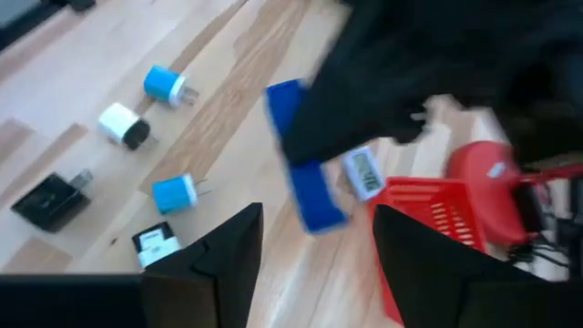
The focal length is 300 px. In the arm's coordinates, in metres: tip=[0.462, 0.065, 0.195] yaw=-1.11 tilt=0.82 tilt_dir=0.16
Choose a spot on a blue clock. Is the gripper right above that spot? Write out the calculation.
Blue clock: at (301, 178)
Where the gripper would land: (320, 215)
Error right in the picture: about -0.008 m
Error up in the picture: about 0.014 m
Picture right, in the arm's axes = (cos(yaw), sin(yaw)) = (cos(-1.11), sin(-1.11)) = (0.445, -0.896)
Picture up, in the arm's axes = (-sin(yaw), cos(yaw)) = (0.896, 0.445)
Move = error right * picture right + error up * picture up = -0.008 * (0.445, -0.896) + 0.014 * (0.896, 0.445) = (0.009, 0.013) m
Target = tip + move = (0.462, 0.065) + (0.009, 0.013) = (0.471, 0.078) m
Length of the move = sqrt(0.009^2 + 0.013^2) = 0.016 m
Lined up (within 0.02 m)? 0.016 < 0.02, so yes
